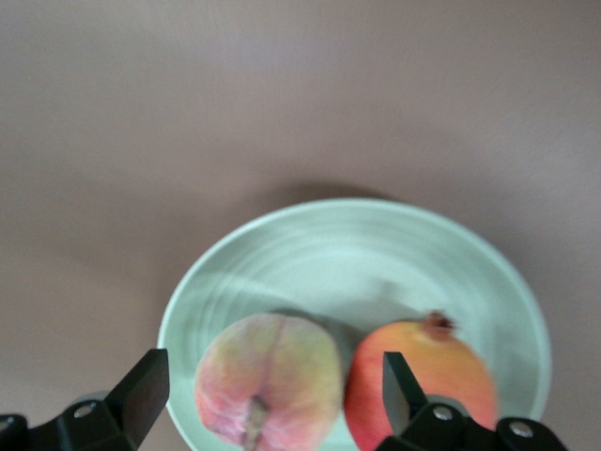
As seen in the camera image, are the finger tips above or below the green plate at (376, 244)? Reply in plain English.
In the camera image, the finger tips are below the green plate at (376, 244).
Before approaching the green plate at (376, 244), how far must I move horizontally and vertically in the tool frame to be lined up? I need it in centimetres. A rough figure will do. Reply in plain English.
The alignment correction needed for the green plate at (376, 244) in the gripper frame is 5 centimetres right and 4 centimetres up.
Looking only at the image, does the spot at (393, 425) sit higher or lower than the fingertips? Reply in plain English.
In the image, the spot at (393, 425) appears lower than the fingertips.
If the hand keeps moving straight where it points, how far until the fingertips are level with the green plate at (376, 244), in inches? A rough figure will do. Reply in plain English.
The approach depth from the fingertips to the green plate at (376, 244) is about 2 inches.
